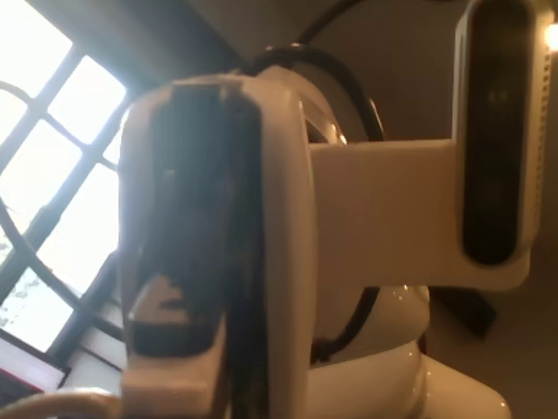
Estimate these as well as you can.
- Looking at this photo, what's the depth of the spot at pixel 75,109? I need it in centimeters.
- 310 cm
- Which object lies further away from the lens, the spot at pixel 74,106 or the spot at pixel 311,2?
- the spot at pixel 74,106
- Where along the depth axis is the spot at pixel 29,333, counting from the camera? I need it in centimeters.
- 311 cm
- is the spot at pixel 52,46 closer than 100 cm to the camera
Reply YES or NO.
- NO
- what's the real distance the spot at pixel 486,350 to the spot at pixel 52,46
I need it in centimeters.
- 191 cm
